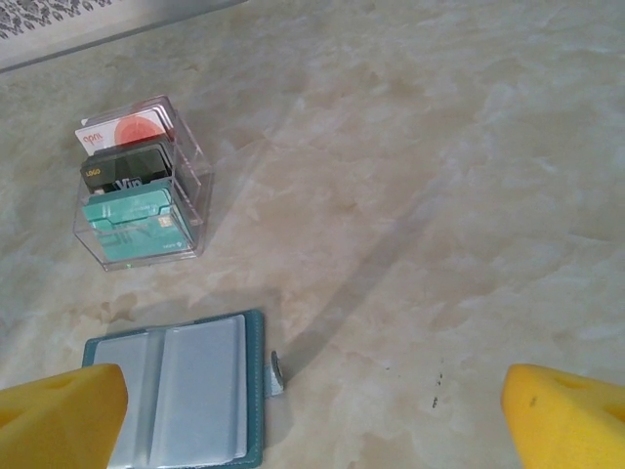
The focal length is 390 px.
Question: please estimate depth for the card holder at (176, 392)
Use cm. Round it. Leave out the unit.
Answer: 27

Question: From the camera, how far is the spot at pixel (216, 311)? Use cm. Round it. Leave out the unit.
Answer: 30

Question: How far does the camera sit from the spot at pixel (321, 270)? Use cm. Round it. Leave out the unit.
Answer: 29

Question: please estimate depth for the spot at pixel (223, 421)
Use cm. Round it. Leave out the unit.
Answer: 25

